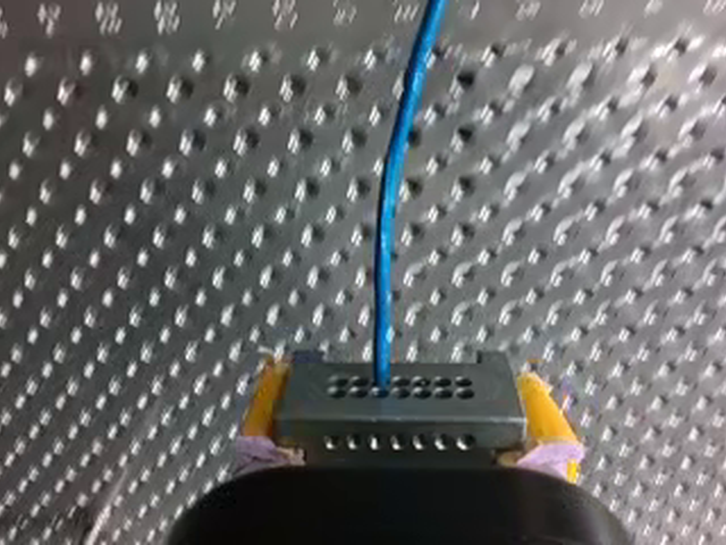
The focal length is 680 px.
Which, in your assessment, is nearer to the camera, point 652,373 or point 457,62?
point 457,62

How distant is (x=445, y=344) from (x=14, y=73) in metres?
0.19

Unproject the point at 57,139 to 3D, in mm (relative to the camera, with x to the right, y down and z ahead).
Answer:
(-113, -49, 261)

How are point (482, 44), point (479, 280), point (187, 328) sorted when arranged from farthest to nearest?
1. point (187, 328)
2. point (479, 280)
3. point (482, 44)

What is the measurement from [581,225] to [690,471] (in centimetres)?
15.3

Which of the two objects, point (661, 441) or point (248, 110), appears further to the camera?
point (661, 441)

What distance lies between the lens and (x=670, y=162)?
24.5cm

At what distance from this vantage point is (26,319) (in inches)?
12.13

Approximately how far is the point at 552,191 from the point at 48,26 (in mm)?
186

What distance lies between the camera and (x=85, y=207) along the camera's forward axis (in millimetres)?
276

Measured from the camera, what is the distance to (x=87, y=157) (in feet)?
0.87

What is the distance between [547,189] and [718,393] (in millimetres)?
133

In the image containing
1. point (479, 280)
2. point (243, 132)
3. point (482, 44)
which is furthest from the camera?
point (479, 280)

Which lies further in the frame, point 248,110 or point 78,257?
point 78,257

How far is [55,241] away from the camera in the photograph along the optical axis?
28.5 centimetres

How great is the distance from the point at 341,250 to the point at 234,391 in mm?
95

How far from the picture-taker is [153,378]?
0.32 m

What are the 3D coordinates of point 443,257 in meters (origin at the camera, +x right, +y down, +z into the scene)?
(0.033, -0.006, 0.275)

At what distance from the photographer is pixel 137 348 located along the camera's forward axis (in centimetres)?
31.2

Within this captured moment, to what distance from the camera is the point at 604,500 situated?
0.34m

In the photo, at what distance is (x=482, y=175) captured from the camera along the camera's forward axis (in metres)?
0.25

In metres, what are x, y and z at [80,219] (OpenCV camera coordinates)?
(-0.112, -0.021, 0.279)

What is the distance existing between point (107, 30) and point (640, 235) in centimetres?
20.7
